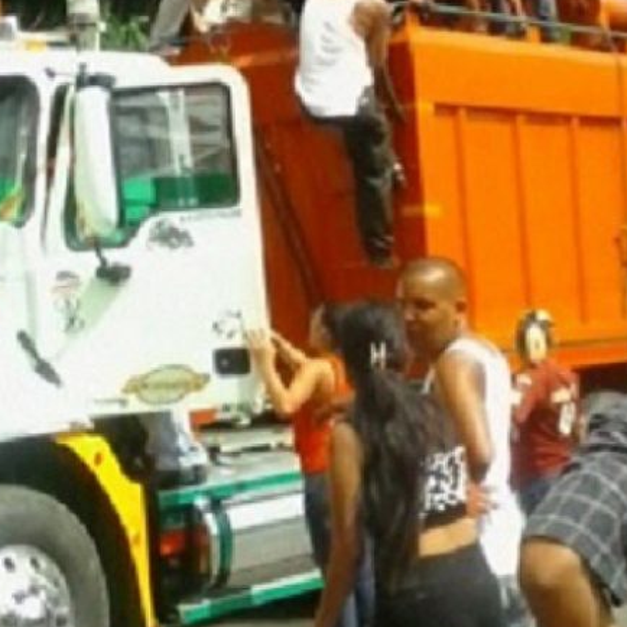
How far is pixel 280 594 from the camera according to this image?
10.6 m

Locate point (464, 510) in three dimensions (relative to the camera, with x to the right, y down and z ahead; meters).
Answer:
(0.36, 0.47, 5.83)

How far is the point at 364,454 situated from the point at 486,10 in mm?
6717

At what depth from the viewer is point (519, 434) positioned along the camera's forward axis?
34.1 feet

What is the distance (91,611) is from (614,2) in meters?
5.64

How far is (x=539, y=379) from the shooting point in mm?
10467

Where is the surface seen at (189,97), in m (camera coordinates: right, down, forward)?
(-0.52, -0.91, 10.35)

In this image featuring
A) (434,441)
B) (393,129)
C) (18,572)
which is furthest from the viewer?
(393,129)

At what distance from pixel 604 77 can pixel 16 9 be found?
929 centimetres

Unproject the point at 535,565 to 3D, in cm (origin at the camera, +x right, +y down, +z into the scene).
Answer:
(31, 35, 338)

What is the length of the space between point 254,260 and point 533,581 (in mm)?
7264

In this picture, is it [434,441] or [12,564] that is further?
[12,564]

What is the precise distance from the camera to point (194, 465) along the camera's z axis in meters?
10.3

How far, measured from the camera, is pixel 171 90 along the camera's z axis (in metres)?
10.3

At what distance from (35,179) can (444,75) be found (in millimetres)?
2222

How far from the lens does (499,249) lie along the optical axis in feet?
38.0

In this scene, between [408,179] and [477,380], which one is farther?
[408,179]

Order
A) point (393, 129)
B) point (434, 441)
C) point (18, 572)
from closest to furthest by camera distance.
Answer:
point (434, 441) → point (18, 572) → point (393, 129)

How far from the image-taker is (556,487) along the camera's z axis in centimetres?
345

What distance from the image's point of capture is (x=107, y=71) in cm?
1000

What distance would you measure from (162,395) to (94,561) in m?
0.99

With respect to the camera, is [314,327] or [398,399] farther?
[314,327]

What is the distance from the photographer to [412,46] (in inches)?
430
